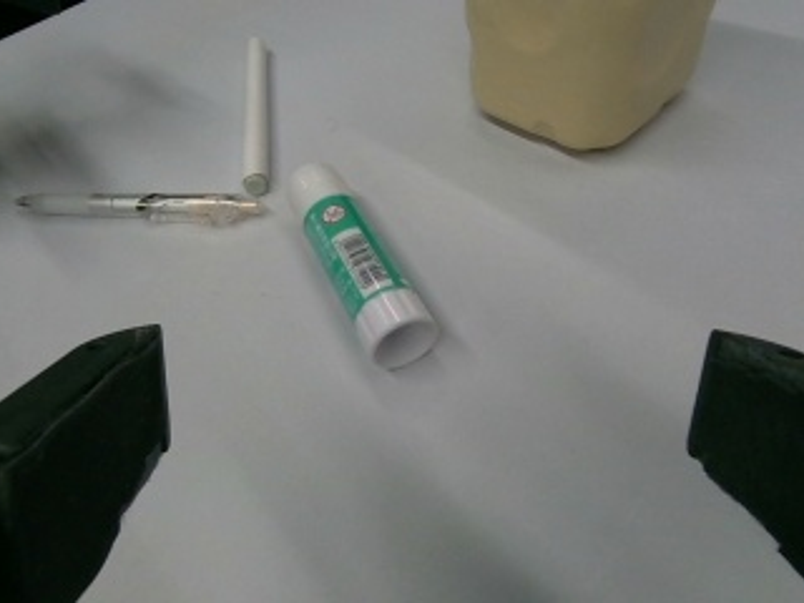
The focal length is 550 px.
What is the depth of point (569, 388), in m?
0.174
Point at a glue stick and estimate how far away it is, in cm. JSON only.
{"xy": [395, 325], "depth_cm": 17.6}
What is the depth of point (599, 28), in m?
0.192
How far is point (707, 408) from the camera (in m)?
0.084
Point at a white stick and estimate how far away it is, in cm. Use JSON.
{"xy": [255, 154], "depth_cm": 27.3}
